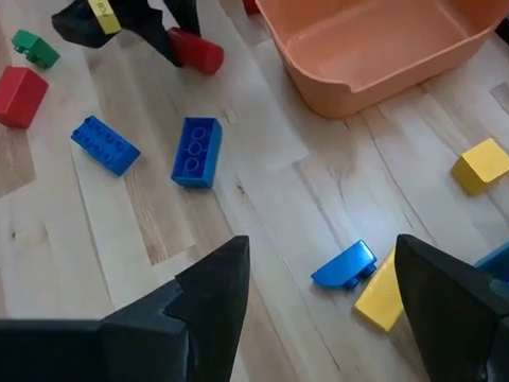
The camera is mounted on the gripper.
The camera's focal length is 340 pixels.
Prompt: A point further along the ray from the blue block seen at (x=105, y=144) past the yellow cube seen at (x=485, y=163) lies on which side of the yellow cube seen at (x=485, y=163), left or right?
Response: Right.

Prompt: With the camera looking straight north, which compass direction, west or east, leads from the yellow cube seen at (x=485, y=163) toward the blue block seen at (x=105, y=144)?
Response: West.

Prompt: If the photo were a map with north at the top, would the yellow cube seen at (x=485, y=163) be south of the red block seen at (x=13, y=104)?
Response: Yes.

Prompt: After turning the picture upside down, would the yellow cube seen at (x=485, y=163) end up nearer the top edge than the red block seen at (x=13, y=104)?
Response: Yes.

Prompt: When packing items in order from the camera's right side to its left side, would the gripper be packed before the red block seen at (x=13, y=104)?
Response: Yes.

